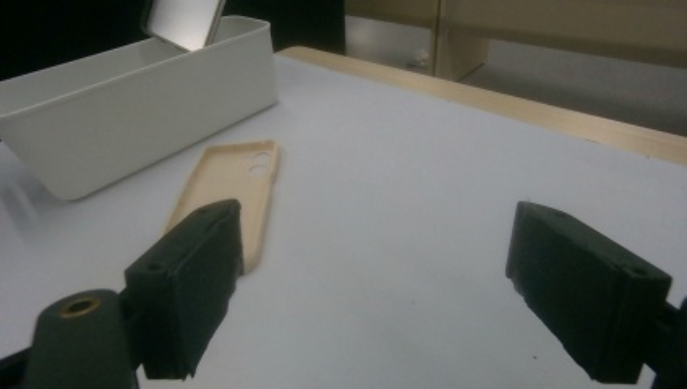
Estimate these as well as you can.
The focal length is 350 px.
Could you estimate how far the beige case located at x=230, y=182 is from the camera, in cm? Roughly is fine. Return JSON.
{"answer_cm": 34}
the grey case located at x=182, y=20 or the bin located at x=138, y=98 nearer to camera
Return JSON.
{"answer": "bin"}
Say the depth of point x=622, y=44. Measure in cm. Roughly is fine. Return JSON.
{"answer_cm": 131}
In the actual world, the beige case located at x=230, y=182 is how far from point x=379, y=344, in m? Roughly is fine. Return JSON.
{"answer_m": 0.21}
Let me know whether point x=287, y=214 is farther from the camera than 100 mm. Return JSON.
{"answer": true}
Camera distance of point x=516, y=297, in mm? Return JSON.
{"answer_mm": 222}
